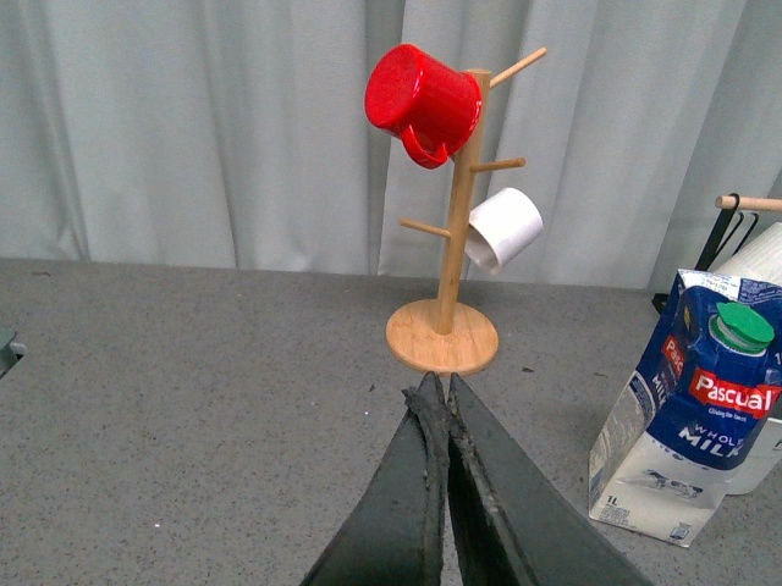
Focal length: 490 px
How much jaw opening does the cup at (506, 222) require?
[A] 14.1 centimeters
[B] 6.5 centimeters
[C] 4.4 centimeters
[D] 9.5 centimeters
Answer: B
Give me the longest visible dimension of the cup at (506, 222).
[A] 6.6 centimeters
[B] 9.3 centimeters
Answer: B
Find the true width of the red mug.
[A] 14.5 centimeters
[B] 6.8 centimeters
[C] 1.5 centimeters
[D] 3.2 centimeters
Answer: B
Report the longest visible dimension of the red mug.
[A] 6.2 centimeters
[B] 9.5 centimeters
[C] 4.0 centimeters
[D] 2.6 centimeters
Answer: B
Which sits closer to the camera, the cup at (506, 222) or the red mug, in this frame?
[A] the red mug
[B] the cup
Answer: A
